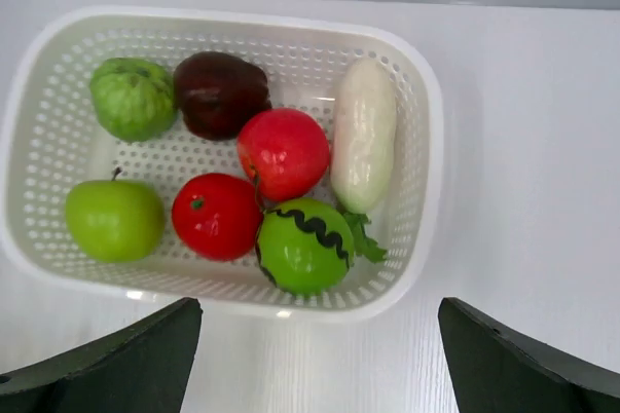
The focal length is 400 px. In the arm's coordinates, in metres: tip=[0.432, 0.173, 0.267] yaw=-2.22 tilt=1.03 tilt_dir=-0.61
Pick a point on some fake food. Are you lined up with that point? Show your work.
Fake food: at (283, 152)
Going straight down, the gripper lands at: (333, 308)
Offset right in the picture ≈ -0.043 m
Offset up in the picture ≈ 0.126 m
Picture right, in the arm's axes = (cos(yaw), sin(yaw)) = (cos(-2.22), sin(-2.22)) = (-0.605, -0.797)
Picture up, in the arm's axes = (-sin(yaw), cos(yaw)) = (0.797, -0.605)
Move = offset right * picture right + offset up * picture up = -0.043 * (-0.605, -0.797) + 0.126 * (0.797, -0.605) = (0.126, -0.042) m
Goal = tip + move = (0.432, 0.173) + (0.126, -0.042) = (0.558, 0.131) m
Distance to move = sqrt(0.126^2 + (-0.042)^2) = 0.133 m
Lined up (within 0.02 m)? 0.133 >= 0.02, so no
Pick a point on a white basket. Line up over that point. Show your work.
White basket: at (427, 124)
Going straight down, the gripper lands at: (333, 308)
Offset right in the picture ≈ 0.074 m
Offset up in the picture ≈ 0.146 m
Picture right, in the arm's axes = (cos(yaw), sin(yaw)) = (cos(-2.22), sin(-2.22)) = (-0.605, -0.797)
Picture up, in the arm's axes = (-sin(yaw), cos(yaw)) = (0.797, -0.605)
Move = offset right * picture right + offset up * picture up = 0.074 * (-0.605, -0.797) + 0.146 * (0.797, -0.605) = (0.072, -0.147) m
Goal = tip + move = (0.432, 0.173) + (0.072, -0.147) = (0.504, 0.026) m
Distance to move = sqrt(0.072^2 + (-0.147)^2) = 0.164 m
Already lined up (within 0.02 m)? 0.164 >= 0.02, so no
